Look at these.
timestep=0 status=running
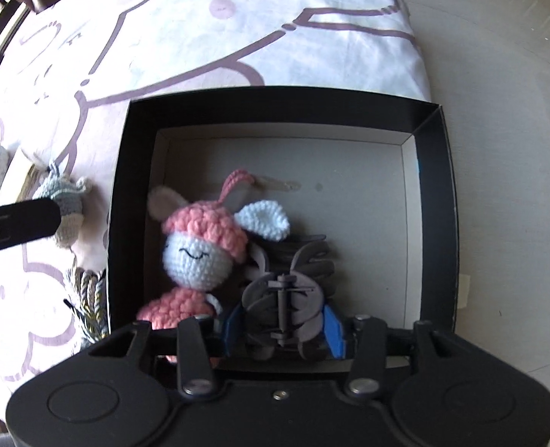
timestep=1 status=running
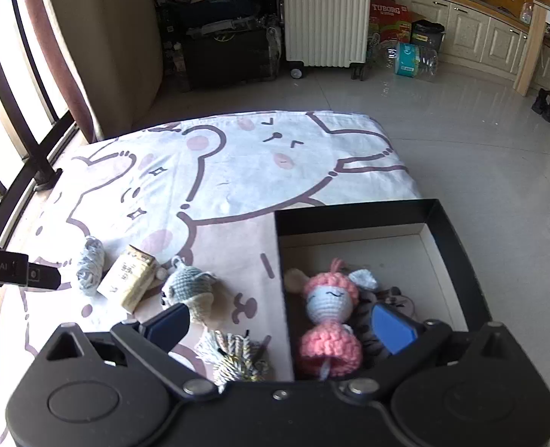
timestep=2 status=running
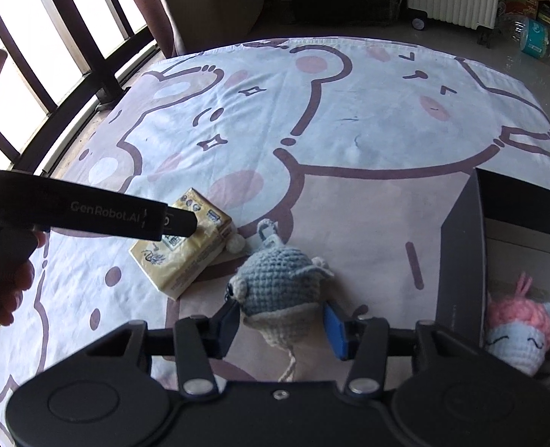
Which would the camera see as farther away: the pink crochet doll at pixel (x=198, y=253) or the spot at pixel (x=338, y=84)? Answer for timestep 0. The spot at pixel (x=338, y=84)
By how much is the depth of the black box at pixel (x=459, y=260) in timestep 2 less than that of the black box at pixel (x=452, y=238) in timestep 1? 136 millimetres
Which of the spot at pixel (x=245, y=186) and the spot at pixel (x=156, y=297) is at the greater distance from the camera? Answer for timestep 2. The spot at pixel (x=245, y=186)
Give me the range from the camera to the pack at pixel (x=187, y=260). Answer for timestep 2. 173 millimetres
